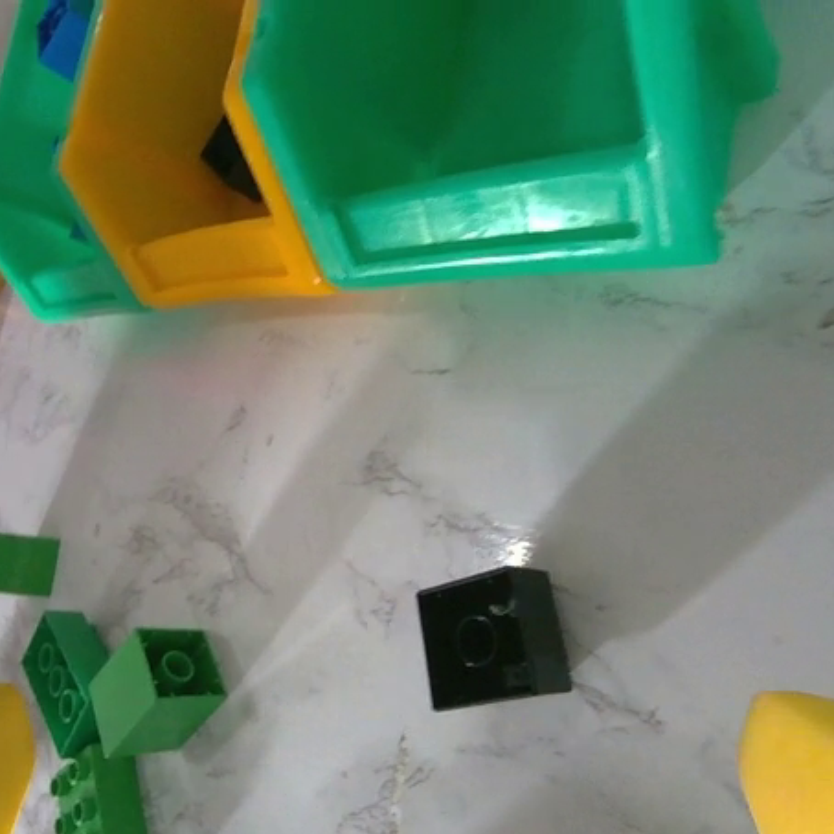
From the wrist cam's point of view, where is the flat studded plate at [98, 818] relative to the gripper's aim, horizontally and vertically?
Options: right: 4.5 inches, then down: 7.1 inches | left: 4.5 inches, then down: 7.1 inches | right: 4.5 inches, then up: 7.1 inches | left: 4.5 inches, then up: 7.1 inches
left: 4.5 inches, then down: 7.1 inches

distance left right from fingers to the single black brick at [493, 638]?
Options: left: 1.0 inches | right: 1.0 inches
right: 1.0 inches

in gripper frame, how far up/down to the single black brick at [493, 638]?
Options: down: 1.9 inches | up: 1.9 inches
down: 1.9 inches

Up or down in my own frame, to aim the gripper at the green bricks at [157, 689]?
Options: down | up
down

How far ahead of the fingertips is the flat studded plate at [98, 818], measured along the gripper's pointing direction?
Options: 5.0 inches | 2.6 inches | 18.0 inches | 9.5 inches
5.0 inches

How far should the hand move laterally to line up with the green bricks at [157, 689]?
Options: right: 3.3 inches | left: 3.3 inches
left: 3.3 inches

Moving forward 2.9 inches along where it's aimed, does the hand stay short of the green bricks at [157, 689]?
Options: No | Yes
Yes

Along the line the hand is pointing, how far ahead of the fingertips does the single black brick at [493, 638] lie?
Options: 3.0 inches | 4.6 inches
3.0 inches

